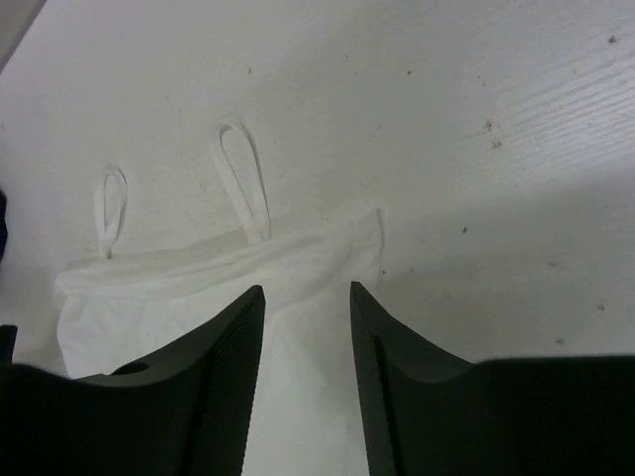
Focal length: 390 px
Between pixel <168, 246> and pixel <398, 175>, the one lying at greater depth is pixel <168, 246>.
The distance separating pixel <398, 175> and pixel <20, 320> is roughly 19.9 inches.
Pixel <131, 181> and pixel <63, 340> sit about 8.8 inches from each other.
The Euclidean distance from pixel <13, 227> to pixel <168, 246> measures 11.4 inches.
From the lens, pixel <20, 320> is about 18.2 inches away.
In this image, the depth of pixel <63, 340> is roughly 15.8 inches.
